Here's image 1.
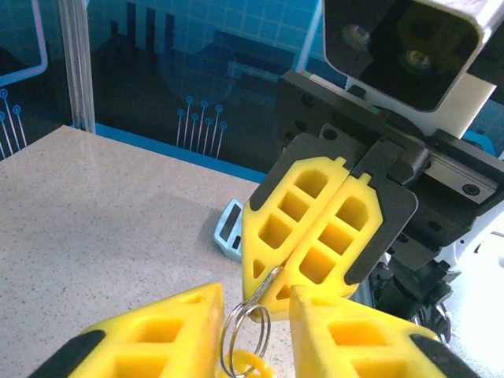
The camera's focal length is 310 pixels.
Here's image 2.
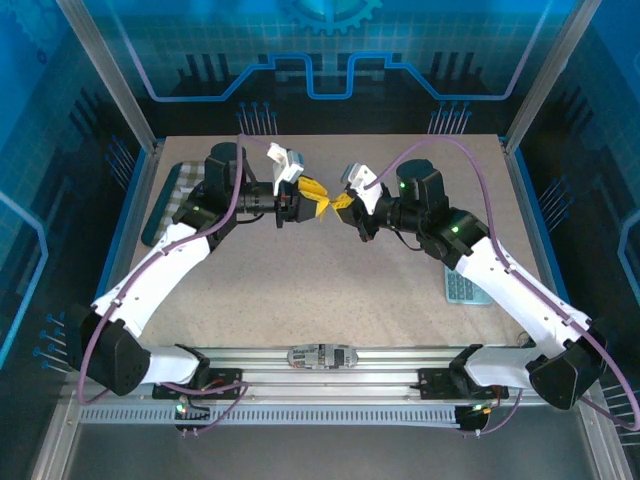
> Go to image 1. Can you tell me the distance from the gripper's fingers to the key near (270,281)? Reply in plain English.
Estimated at 15 mm.
